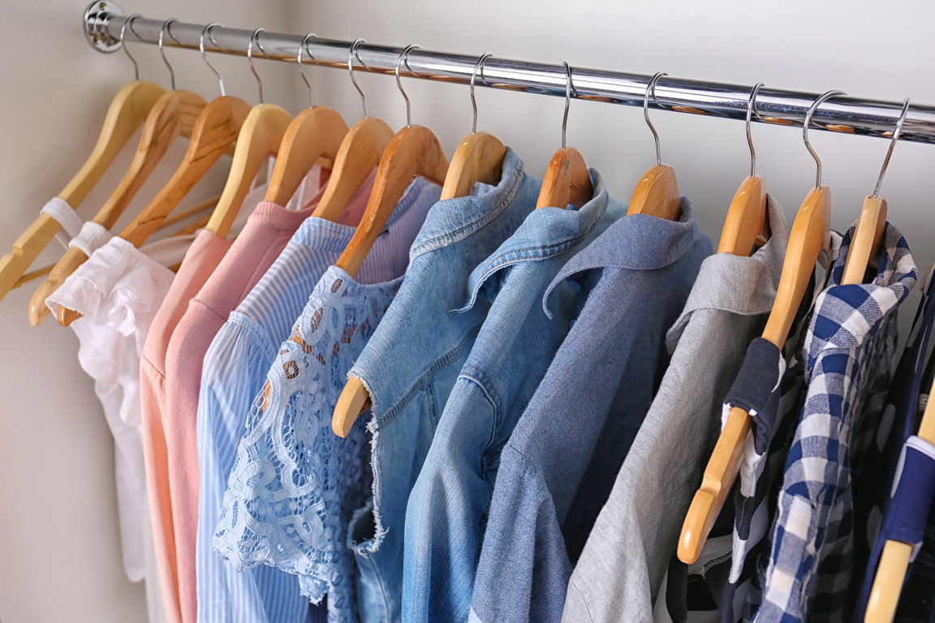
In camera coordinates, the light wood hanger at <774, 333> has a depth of 537 mm.
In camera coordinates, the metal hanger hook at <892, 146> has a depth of 538 mm.
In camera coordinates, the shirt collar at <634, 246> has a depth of 585 mm.
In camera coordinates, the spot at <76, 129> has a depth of 913 mm.
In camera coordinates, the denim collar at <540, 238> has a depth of 635 mm.
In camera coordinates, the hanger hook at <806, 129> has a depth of 559 mm.
